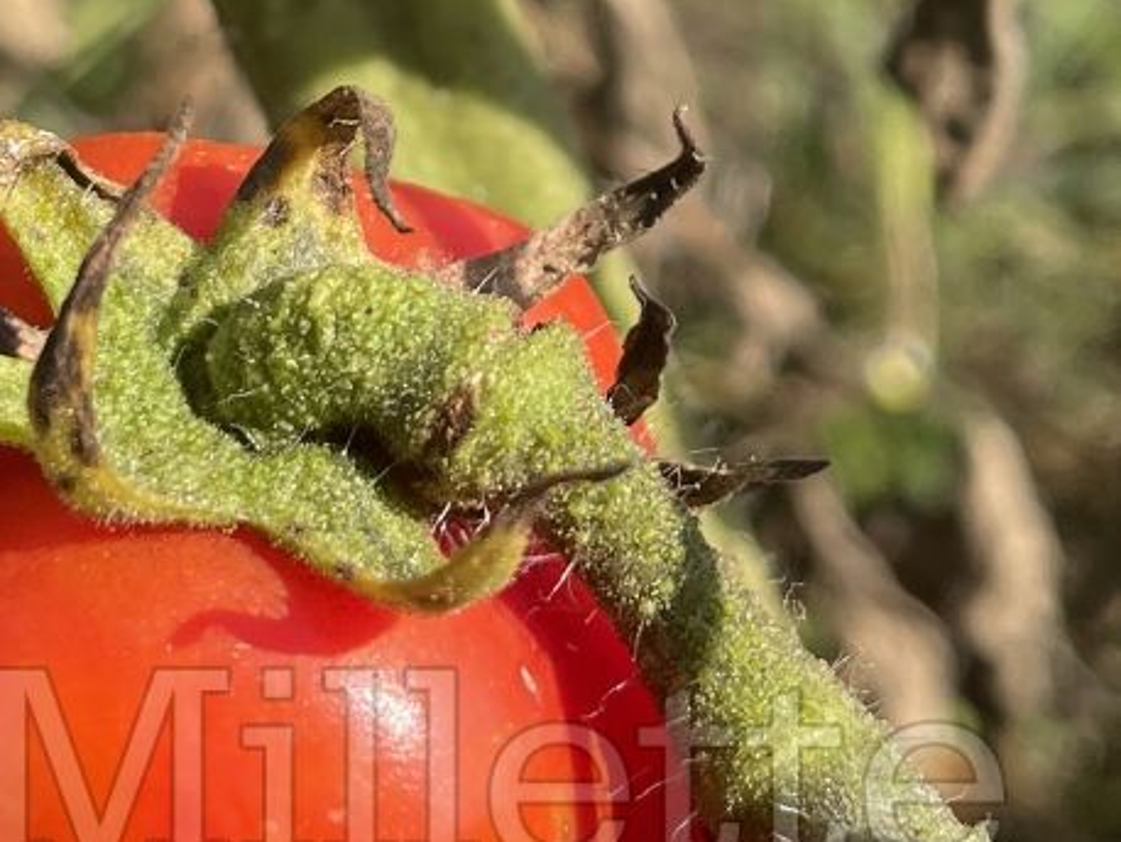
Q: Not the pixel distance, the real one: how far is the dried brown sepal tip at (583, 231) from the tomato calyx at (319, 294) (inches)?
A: about 0.5 inches
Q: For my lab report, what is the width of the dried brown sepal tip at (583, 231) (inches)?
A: about 0.1 inches
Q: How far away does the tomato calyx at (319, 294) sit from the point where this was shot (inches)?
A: about 7.5 inches
